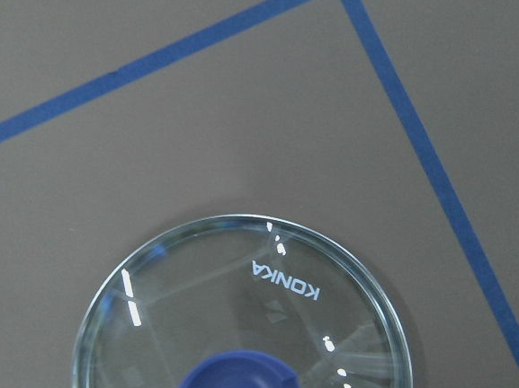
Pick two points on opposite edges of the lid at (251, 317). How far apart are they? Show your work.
True size ≈ 16.9 cm
Endpoints: (85, 317), (397, 317)
Apparent size = 397 - 85 = 312 px
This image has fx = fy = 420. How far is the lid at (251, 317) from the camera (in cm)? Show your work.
Distance from the camera = focal length * true size / apparent size = 420 * 16.9 / 312 = 22.7 cm
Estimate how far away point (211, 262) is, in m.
0.226
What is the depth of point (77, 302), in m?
0.228
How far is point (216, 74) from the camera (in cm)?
23.2
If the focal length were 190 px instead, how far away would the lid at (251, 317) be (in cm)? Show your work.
Distance from the camera = focal length * true size / apparent size = 190 * 16.9 / 312 = 10.3 cm
